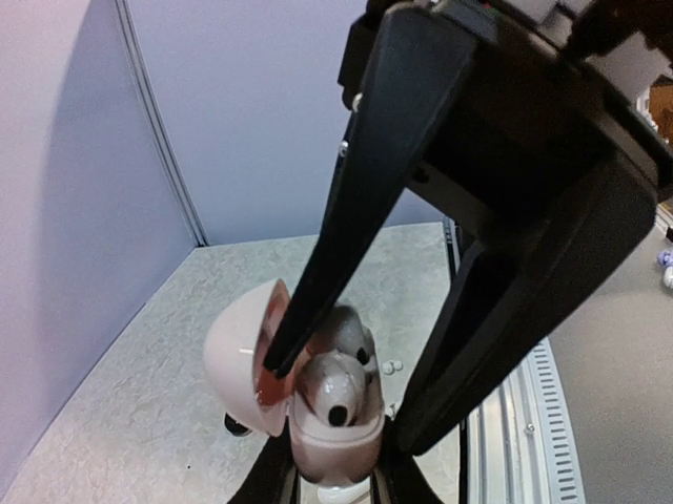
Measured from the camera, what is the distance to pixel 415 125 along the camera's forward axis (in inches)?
2.44

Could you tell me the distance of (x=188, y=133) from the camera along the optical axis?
0.903 m

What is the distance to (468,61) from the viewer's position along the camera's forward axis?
2.41 inches

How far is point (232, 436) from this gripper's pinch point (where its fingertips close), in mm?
424

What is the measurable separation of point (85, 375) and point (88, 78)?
68.8cm

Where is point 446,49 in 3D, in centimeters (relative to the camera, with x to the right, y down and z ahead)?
(2.2, -3.9, 6.1)

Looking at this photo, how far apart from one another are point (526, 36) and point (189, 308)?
0.784 meters

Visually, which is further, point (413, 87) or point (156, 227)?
point (156, 227)

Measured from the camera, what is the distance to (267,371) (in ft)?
0.227

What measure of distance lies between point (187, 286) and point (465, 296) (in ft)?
2.727

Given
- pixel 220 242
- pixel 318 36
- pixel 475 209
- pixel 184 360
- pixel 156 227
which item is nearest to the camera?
pixel 475 209

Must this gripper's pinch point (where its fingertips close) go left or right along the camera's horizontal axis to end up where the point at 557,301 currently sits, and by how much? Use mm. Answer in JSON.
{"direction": "right", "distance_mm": 44}

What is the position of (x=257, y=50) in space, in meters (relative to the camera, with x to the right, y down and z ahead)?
(-0.182, -0.464, 0.750)

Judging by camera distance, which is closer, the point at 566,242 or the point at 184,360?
the point at 566,242

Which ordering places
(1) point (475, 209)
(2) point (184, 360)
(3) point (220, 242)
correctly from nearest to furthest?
(1) point (475, 209)
(2) point (184, 360)
(3) point (220, 242)

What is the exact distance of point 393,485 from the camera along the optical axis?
0.062 meters

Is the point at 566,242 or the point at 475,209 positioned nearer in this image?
the point at 566,242

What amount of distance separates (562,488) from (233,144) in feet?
3.160

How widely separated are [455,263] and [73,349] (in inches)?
31.72

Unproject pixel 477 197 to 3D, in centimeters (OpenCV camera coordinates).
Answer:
(4.5, -1.5, 10.5)

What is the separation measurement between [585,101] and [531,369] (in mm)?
456

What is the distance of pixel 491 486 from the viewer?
29.9 cm

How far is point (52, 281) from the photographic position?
566 mm

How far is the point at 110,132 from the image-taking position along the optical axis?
74.0cm

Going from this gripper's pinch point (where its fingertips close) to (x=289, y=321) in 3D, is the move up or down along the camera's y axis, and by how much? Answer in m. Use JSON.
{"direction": "up", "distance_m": 0.038}

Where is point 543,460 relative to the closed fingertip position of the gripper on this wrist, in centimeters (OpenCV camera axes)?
(23.2, 18.5, 21.0)

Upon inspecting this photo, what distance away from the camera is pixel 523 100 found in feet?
0.217
